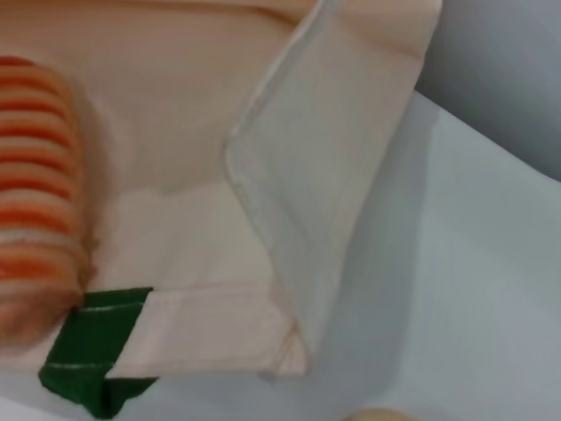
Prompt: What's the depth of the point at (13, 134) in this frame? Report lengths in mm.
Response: 260 mm.

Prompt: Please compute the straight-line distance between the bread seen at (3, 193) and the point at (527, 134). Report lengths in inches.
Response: 10.9 in.

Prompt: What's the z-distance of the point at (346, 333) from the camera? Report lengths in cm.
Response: 27.7 cm.

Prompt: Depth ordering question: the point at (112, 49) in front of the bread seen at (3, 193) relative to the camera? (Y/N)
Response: N.

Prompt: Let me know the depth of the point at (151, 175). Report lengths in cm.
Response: 31.0 cm.

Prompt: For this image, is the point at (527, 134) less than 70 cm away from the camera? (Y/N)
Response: Y.

